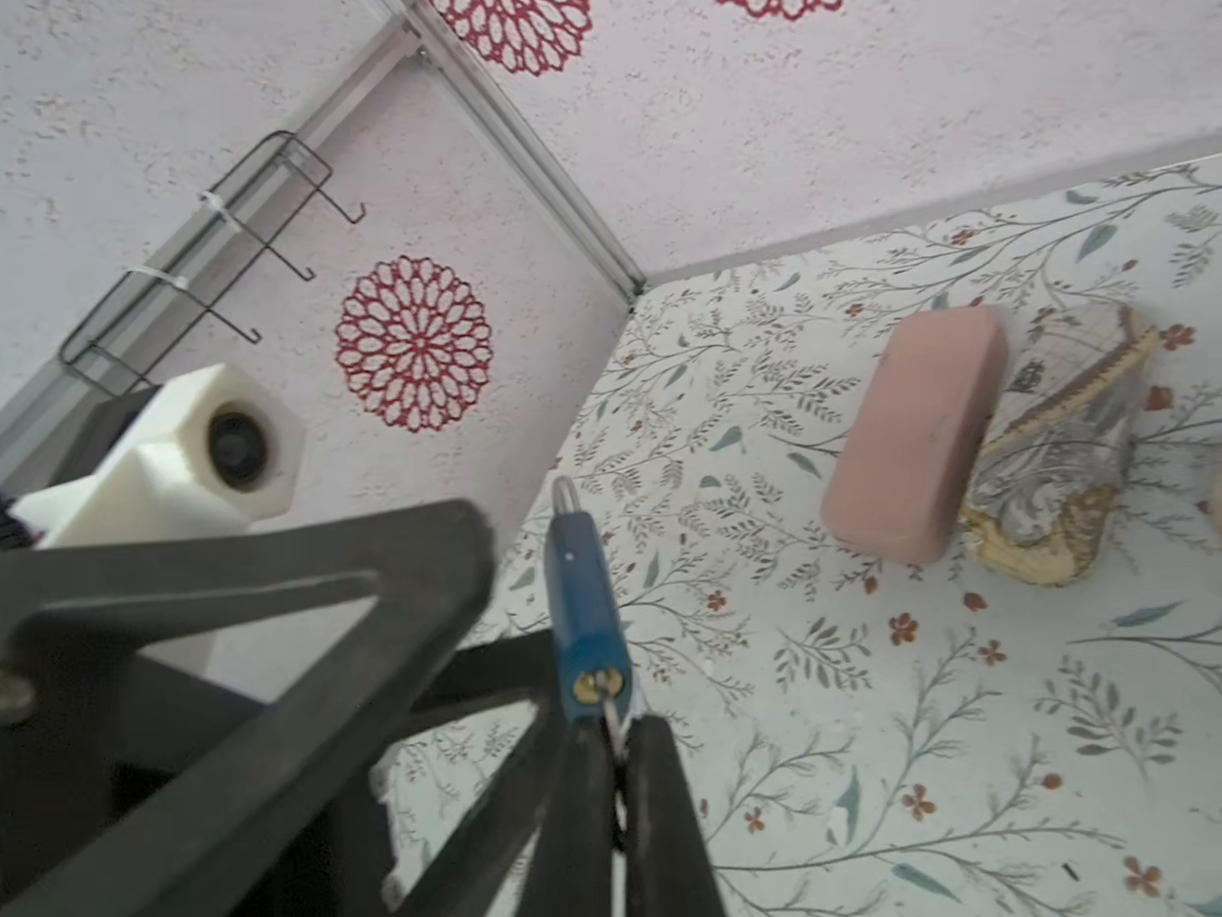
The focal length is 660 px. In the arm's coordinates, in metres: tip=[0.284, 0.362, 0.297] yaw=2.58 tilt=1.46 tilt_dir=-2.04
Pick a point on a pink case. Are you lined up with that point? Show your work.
Pink case: pixel (897, 484)
Where the gripper would land, going straight down: (614, 756)
Gap right in the image ≈ 0.017 m
Gap up in the image ≈ 0.230 m
Image right, in the arm's axes = (cos(yaw), sin(yaw)) = (cos(2.58), sin(2.58)) = (-0.846, 0.533)
Image up, in the arm's axes = (-sin(yaw), cos(yaw)) = (-0.533, -0.846)
Move = gap right × image right + gap up × image up = 0.017 × (-0.846, 0.533) + 0.230 × (-0.533, -0.846) = (-0.137, -0.186) m
New position = tip + move = (0.284, 0.362) + (-0.137, -0.186) = (0.147, 0.176) m
Distance to move = √((-0.137)² + (-0.186)²) = 0.231 m
Lined up (within 0.02 m)? 0.231 ≥ 0.02, so no
